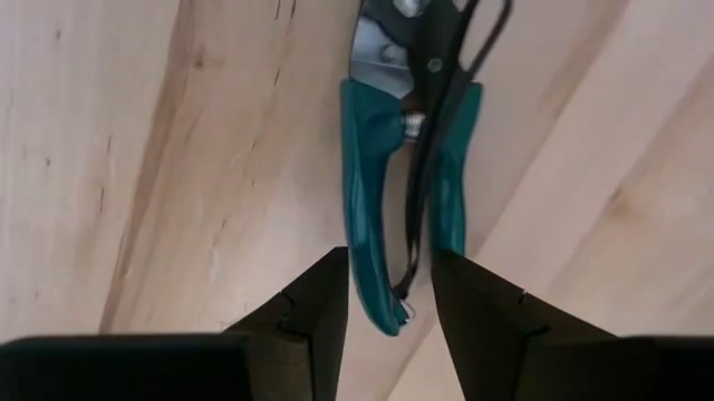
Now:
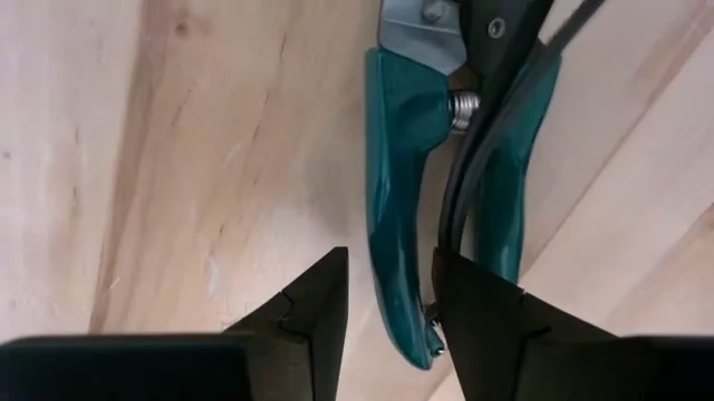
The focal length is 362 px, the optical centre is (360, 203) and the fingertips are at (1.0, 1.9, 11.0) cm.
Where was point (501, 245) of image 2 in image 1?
[450, 228]
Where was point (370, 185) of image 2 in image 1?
[346, 185]
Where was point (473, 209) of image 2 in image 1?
[427, 201]
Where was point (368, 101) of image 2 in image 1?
[343, 119]
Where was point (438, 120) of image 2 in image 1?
[395, 132]
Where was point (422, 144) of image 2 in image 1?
[383, 150]
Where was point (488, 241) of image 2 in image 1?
[439, 224]
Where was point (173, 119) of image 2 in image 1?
[189, 132]
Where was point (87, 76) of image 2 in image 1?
[123, 98]
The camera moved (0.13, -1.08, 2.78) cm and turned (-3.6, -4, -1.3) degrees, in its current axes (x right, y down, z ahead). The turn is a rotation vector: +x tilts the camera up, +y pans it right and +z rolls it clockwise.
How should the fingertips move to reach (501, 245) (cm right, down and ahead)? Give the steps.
Match in image 1: (450, 228)
Lens distortion: small
With the camera's turn undone = (450, 228) rotated by (3.6, 4, 1.3) degrees = (477, 208)
Shift in y = 208 − 245 = -37 px
Pixels from centre = 208 − 203 = 5 px
Depth = (focal length × move down − pixels from centre × move ahead) / shift = (362 × (-1.08) − 5 × 2.78) / (-37) = (-390.96 − 13.9) / (-37) = -404.86 / (-37) = 10.9 cm
Right of the camera = (x − centre x) × depth / focal length = (501 − 360) × 10.9 / 362 = 4.2 cm
Down from the camera = (y − centre y) × depth / focal length = (245 − 203) × 10.9 / 362 = 1.3 cm
From the fingertips = (right, down, depth) − fingertips = (4.2, 1.3, 10.9) − (1.0, 1.9, 11.0) = (3.2, -0.6, -0.1) cm
Between the fingers? maybe
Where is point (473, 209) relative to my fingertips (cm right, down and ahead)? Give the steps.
Match in image 1: (427, 201)
Lens distortion: small
With the camera's turn undone = (427, 201) rotated by (3.6, 4, 1.3) degrees = (454, 180)
Shift in y = 180 − 209 = -29 px
Pixels from centre = 180 − 203 = -23 px
Depth = (focal length × move down − pixels from centre × move ahead) / shift = (362 × (-1.08) − (-23) × 2.78) / (-29) = (-390.96 − (-63.94)) / (-29) = -327.02 / (-29) = 11.3 cm
Right of the camera = (x − centre x) × depth / focal length = (473 − 360) × 11.3 / 362 = 3.5 cm
Down from the camera = (y − centre y) × depth / focal length = (209 − 203) × 11.3 / 362 = 0.2 cm
From the fingertips = (right, down, depth) − fingertips = (3.5, 0.2, 11.3) − (1.0, 1.9, 11.0) = (2.5, -1.7, 0.3) cm
Between the fingers? maybe
